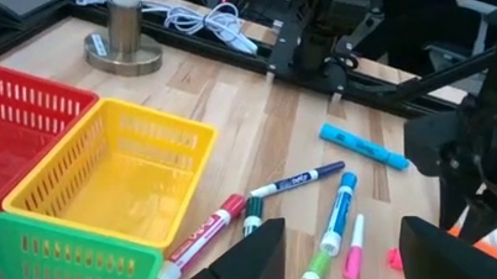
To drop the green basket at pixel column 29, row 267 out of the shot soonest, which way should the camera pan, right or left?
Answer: right
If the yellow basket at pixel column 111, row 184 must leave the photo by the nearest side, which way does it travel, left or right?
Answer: left
